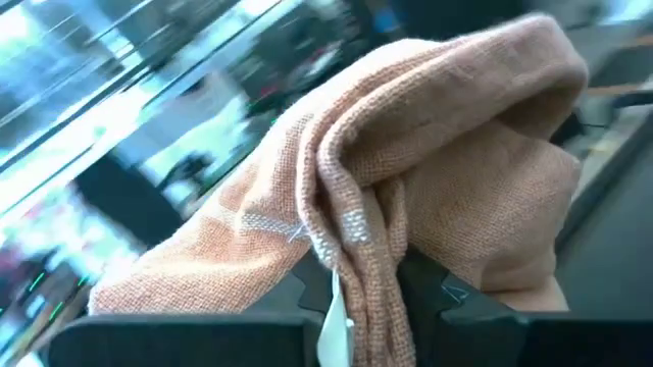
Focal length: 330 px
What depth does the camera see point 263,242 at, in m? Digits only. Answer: 0.090
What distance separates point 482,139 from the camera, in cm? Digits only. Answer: 10.7
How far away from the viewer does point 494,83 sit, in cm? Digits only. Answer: 9.1
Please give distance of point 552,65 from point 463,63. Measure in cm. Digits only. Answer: 3.3
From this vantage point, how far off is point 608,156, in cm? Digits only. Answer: 43.2
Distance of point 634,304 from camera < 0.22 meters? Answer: No
